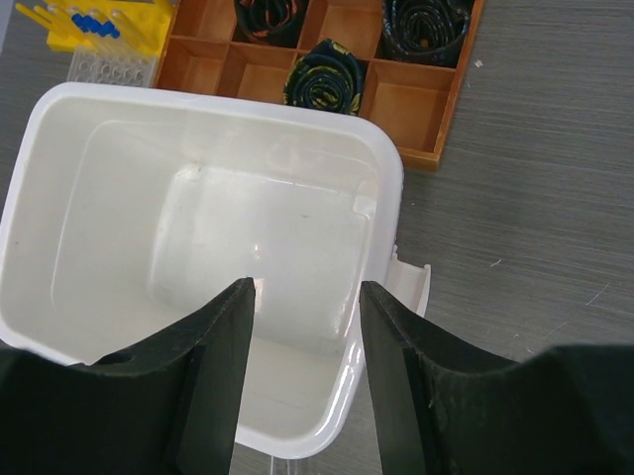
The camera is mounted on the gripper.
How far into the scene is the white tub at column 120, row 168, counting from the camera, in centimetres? 42.5
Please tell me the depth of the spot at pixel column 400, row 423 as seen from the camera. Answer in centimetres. 8.3
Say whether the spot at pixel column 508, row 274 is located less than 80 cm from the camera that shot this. yes
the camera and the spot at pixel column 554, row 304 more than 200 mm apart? yes
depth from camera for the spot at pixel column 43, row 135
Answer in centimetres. 34.1
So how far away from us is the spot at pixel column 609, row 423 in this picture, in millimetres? 31
